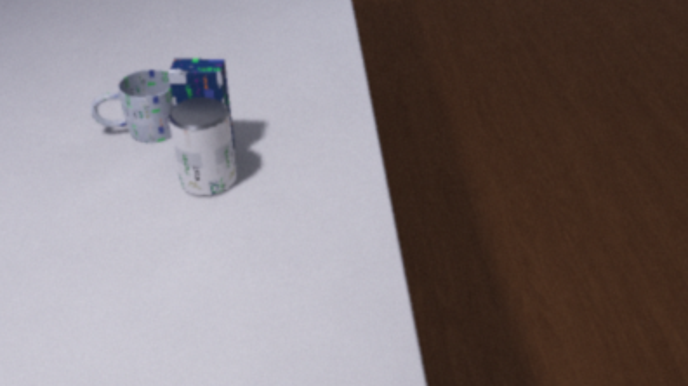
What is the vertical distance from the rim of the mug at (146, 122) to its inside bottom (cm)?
7.4
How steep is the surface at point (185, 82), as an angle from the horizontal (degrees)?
89
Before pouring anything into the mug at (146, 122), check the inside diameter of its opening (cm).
7.5
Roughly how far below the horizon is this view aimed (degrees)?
39
